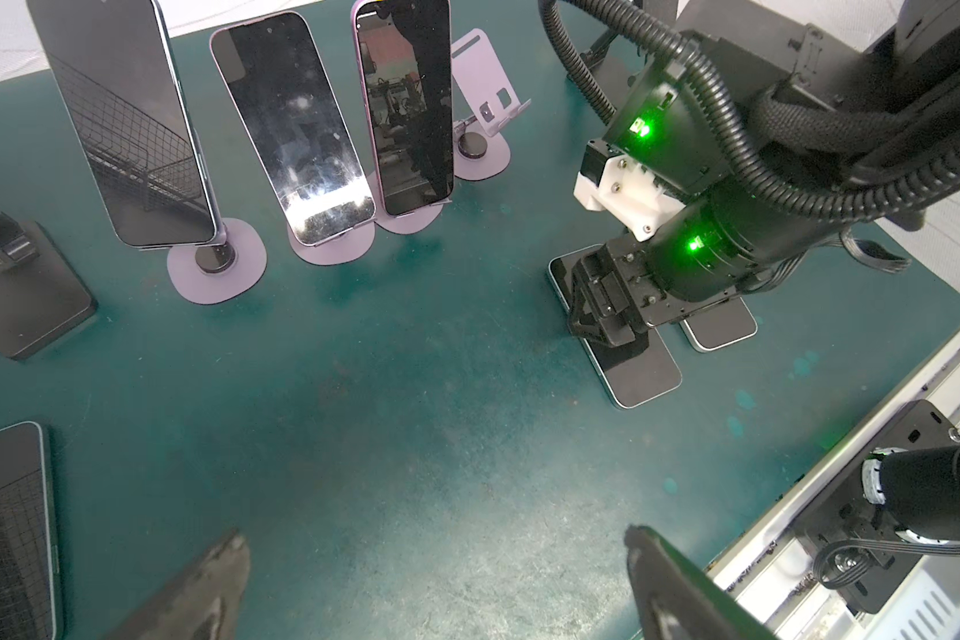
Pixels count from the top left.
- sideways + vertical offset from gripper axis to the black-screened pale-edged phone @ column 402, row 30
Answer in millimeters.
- left by 18 millimeters; up by 142 millimeters
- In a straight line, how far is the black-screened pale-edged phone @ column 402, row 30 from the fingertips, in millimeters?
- 300 millimeters
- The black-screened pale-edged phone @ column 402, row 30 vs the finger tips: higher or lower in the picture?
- higher
